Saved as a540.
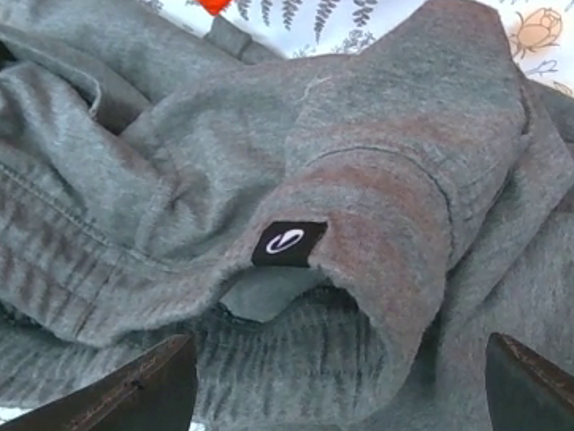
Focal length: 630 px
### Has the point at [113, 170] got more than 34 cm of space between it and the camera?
no

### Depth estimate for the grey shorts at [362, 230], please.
15.5 cm

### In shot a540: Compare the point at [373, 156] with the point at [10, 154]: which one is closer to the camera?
the point at [373, 156]

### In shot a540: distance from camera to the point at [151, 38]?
31.1 cm

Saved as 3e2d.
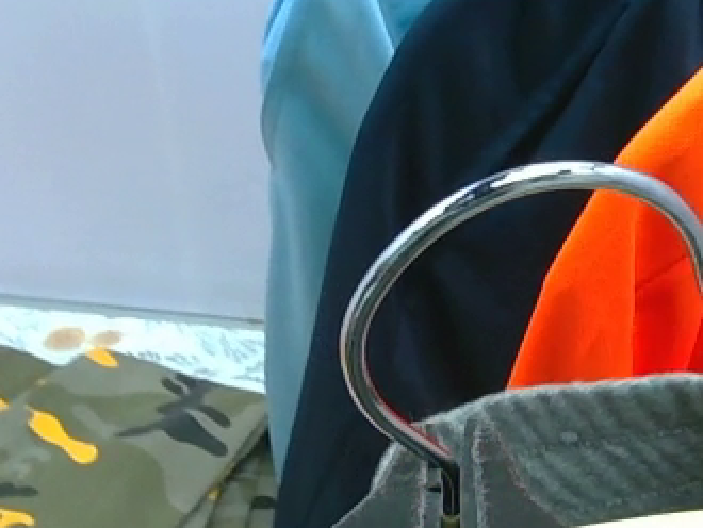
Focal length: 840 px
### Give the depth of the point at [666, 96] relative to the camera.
31.3 cm

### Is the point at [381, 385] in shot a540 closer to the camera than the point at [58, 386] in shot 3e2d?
yes

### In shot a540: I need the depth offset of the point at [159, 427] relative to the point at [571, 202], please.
-11.0 cm

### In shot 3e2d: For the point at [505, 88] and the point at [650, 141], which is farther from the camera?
the point at [505, 88]

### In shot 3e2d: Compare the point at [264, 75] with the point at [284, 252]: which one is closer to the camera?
the point at [264, 75]

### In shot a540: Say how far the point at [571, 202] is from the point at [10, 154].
22.6 cm

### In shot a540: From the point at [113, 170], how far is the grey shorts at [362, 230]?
14.1 cm

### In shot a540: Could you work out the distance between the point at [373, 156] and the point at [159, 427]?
9.3 cm

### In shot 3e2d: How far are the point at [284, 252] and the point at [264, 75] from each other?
10.7 cm

